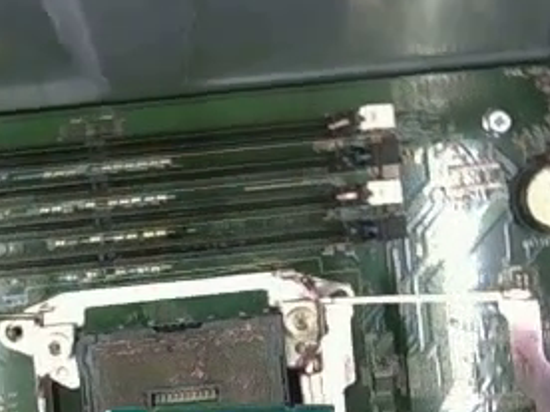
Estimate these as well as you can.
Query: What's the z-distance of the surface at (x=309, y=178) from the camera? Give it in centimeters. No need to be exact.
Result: 23
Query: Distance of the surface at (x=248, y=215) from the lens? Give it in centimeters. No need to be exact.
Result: 23
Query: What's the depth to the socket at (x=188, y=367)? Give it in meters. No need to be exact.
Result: 0.22
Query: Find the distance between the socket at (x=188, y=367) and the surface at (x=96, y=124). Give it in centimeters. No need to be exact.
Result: 8
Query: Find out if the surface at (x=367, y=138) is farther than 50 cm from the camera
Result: No
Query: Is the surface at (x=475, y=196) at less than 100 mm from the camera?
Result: No
